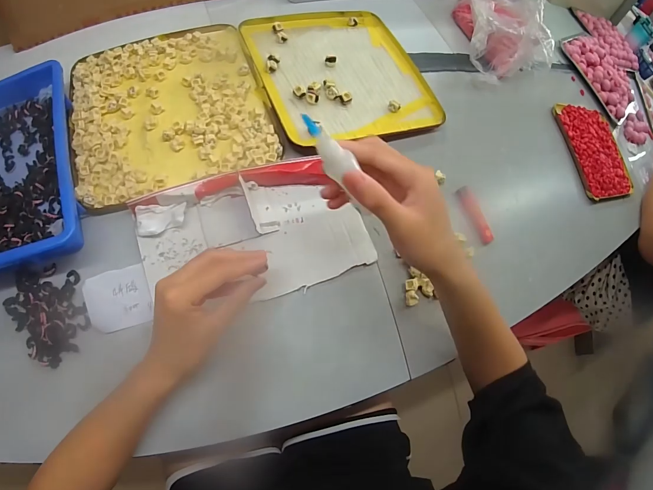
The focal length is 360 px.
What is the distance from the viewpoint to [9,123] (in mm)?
306

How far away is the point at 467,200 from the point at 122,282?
0.421 metres

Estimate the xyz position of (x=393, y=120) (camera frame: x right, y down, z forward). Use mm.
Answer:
(93, -159, 454)

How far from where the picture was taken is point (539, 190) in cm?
50.3

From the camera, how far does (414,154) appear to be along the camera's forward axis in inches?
18.26

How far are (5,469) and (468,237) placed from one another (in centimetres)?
61.3

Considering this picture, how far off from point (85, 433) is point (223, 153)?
12.62 inches

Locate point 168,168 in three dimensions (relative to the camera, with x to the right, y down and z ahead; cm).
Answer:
(-17.0, -8.3, 36.1)

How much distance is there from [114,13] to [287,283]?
0.468 meters

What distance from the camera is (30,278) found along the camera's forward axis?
0.285m

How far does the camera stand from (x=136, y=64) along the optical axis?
37.6 centimetres

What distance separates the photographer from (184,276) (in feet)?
0.870

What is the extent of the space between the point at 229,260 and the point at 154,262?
0.342 ft

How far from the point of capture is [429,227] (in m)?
0.264

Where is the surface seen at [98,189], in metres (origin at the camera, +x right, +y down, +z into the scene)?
(-0.239, -0.058, 0.326)

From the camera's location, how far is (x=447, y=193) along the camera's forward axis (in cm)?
45.1

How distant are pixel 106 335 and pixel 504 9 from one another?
32.15 inches

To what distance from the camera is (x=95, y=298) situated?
299 millimetres
